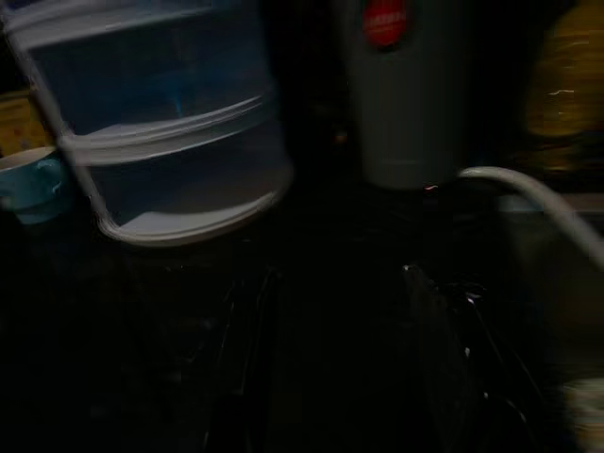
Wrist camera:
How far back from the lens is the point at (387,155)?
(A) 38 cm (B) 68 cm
A
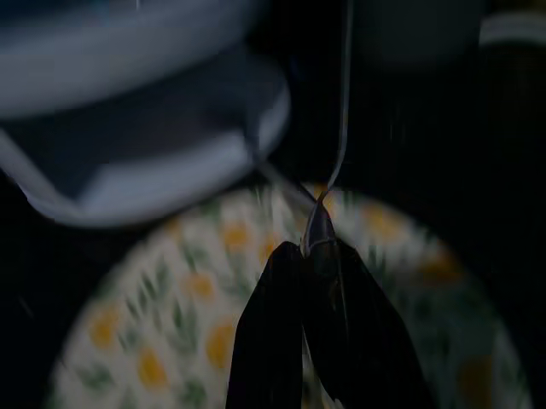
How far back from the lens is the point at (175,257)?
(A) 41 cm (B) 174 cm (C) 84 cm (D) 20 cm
D
